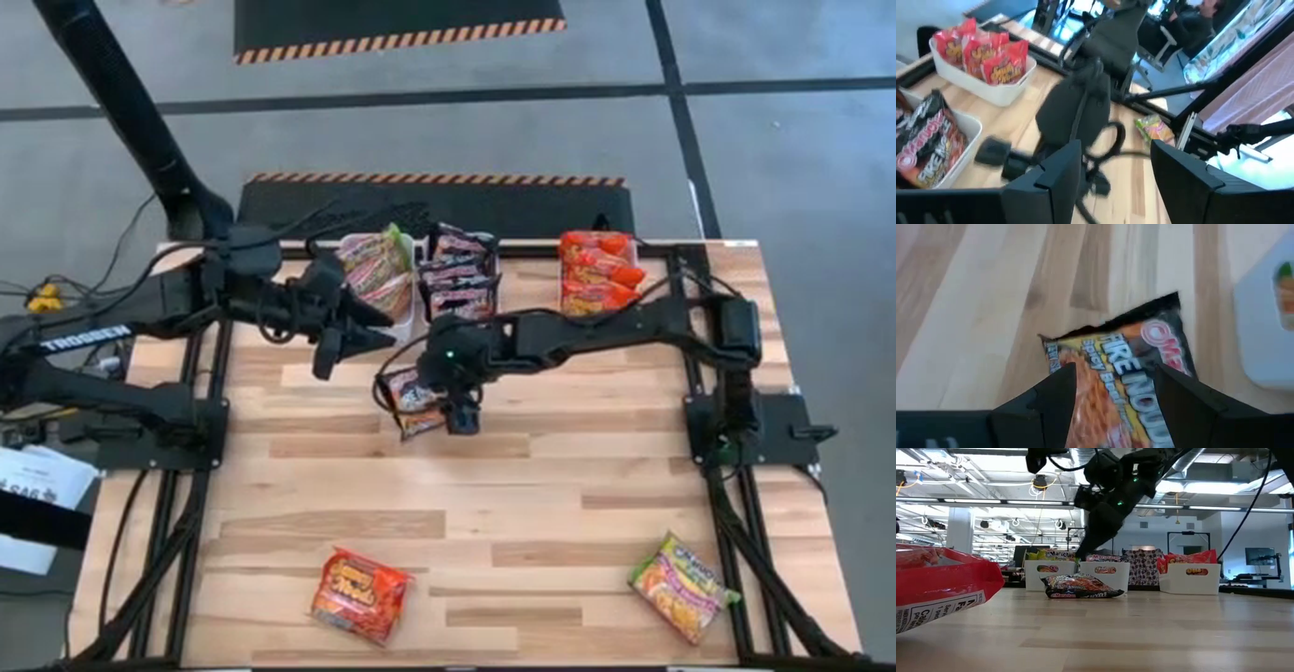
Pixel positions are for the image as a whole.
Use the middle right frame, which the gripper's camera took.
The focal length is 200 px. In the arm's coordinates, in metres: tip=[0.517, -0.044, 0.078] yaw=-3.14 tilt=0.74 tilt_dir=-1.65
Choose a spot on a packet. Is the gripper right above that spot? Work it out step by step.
Packet: at (1120, 370)
Going straight down, the gripper lands at: (1107, 382)
Gap right in the picture ≈ 0.009 m
Gap up in the picture ≈ 0.008 m
Picture right, in the arm's axes = (cos(yaw), sin(yaw)) = (cos(-3.14), sin(-3.14)) = (-1.000, -0.002)
Picture up, in the arm's axes = (-sin(yaw), cos(yaw)) = (0.002, -1.000)
Move = gap right * picture right + gap up * picture up = 0.009 * (-1.000, -0.002) + 0.008 * (0.002, -1.000) = (-0.009, -0.008) m
New position = tip + move = (0.517, -0.044) + (-0.009, -0.008) = (0.508, -0.052) m
Length of the move = sqrt((-0.009)^2 + (-0.008)^2) = 0.012 m
Lined up (within 0.02 m)? 0.012 < 0.02, so yes
